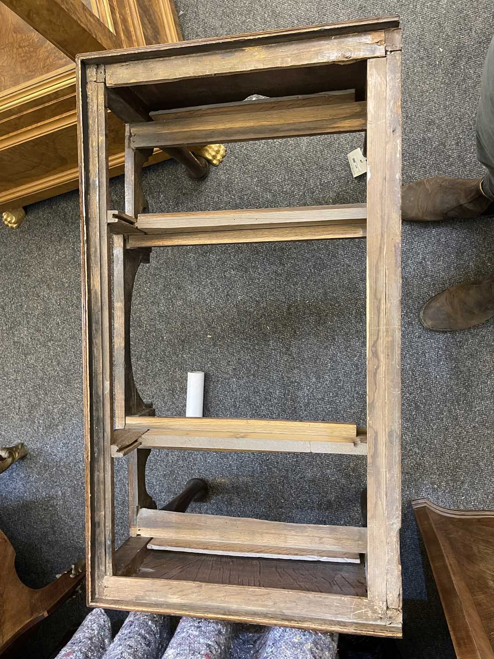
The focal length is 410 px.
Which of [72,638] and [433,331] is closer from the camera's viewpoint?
[72,638]

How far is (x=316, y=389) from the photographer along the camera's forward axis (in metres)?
1.37

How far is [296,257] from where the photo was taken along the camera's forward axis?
1.38 meters

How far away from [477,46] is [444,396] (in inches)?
42.7

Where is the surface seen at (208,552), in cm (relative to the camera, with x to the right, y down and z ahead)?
(-8, 49, 91)

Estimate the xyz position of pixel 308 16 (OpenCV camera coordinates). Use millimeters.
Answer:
(202, -1038, 1361)

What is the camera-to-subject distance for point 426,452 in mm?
1296

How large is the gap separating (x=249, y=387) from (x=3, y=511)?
108cm

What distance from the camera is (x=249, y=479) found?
1.41m

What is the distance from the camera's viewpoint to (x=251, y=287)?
142 cm

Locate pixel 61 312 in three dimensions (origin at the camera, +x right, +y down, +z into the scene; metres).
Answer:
(-0.69, -0.06, 1.54)

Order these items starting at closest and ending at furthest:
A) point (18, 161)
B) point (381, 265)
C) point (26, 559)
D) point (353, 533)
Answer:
point (381, 265), point (353, 533), point (18, 161), point (26, 559)

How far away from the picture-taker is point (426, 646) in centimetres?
128

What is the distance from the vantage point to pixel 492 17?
1251 millimetres

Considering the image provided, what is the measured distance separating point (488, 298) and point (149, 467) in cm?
122

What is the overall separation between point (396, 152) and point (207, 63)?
363mm

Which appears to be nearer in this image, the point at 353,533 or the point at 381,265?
the point at 381,265

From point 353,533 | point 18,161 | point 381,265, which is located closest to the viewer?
point 381,265

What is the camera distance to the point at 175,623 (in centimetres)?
111

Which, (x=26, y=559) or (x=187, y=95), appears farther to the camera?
(x=26, y=559)

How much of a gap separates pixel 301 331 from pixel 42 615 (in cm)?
112

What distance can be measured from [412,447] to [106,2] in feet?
4.91

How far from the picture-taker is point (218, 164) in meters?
1.42
